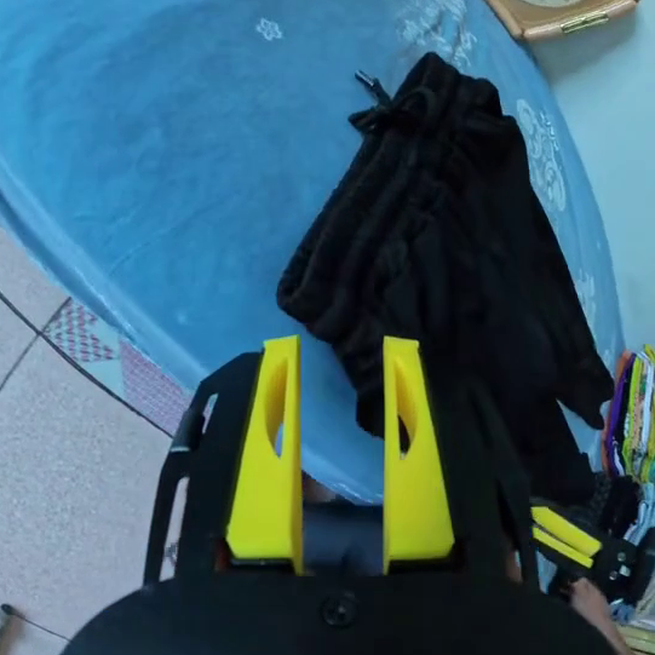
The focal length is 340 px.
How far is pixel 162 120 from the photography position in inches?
11.86

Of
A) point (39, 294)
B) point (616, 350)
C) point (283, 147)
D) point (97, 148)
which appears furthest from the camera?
point (616, 350)

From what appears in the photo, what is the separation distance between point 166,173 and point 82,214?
0.304ft

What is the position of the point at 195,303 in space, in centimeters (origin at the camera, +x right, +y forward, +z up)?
(-13.5, 33.5, 2.6)

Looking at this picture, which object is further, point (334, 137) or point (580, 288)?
point (580, 288)

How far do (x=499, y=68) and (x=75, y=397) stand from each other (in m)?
1.593

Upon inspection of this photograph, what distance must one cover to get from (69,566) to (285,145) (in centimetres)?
136.5

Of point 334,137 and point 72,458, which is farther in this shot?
point 72,458

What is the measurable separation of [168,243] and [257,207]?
0.105 meters

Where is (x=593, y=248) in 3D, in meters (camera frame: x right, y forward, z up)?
(1.097, 1.133, 0.347)

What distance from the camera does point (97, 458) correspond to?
0.911 metres

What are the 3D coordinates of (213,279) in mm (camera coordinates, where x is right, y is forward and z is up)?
(-118, 343, 51)

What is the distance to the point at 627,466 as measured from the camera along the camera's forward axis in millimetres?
1229

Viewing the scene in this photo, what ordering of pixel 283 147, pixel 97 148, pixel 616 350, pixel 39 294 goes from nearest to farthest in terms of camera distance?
pixel 97 148
pixel 283 147
pixel 39 294
pixel 616 350

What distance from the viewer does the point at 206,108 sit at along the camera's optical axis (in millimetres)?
327

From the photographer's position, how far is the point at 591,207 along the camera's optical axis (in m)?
1.141

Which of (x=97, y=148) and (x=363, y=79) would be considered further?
(x=363, y=79)

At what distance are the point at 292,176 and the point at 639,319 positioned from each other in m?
2.150

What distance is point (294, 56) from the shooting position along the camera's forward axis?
1.284 ft

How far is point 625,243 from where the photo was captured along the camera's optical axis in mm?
1258

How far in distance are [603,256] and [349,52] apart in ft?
4.802

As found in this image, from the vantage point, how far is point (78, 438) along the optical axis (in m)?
0.880

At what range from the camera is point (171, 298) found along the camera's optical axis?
32.3cm
